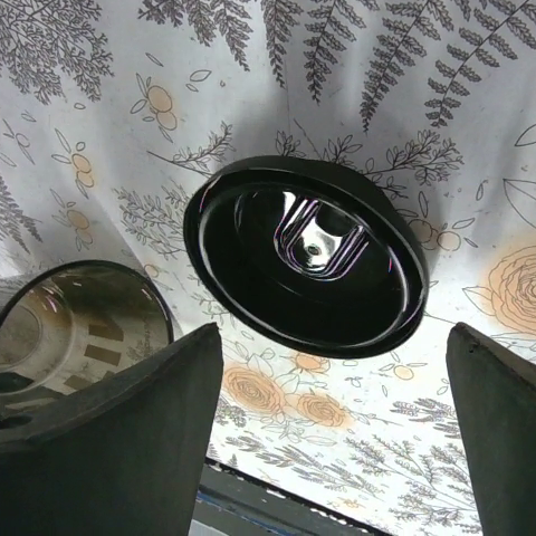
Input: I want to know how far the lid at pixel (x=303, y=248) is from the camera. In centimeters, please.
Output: It's roughly 18.0cm from the lens.
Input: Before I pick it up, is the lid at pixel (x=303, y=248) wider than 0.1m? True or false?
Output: false
